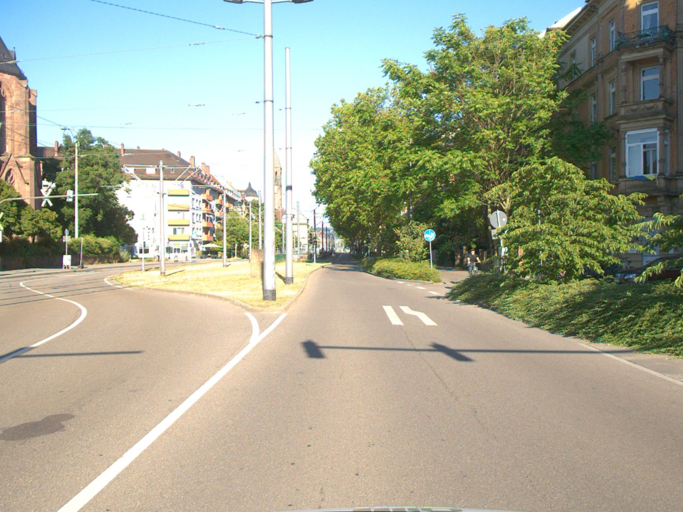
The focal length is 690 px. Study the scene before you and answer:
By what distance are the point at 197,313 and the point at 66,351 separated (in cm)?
623

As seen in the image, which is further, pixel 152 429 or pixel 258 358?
pixel 258 358

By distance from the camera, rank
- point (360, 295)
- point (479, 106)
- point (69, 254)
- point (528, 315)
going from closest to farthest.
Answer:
point (528, 315)
point (360, 295)
point (479, 106)
point (69, 254)

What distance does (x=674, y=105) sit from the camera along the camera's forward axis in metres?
35.9

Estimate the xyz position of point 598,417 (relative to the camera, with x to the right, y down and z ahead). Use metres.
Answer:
(2.52, 1.51, 6.69)

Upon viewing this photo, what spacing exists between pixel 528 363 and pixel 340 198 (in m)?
62.2

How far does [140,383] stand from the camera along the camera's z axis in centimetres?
852

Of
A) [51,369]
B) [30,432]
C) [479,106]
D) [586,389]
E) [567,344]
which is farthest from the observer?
[479,106]

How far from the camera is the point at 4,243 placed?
63127 millimetres

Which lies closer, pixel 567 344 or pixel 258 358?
pixel 258 358

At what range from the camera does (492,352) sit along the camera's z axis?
11.1 meters

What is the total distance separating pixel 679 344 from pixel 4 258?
6215 centimetres

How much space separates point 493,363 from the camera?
32.9 feet

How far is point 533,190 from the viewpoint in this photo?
58.6ft

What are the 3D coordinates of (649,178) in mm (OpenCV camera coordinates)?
(16225, -3909, 35698)

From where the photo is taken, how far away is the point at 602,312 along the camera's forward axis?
12658mm

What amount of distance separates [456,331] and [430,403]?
682 cm

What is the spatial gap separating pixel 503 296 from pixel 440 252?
48.9 metres

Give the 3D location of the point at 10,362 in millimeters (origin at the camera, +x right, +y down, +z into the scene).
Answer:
(-4959, 1520, 10577)

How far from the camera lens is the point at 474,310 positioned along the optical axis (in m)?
18.7

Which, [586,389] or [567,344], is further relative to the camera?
[567,344]

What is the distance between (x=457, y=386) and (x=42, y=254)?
6851 centimetres

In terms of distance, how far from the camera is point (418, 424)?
21.2 feet
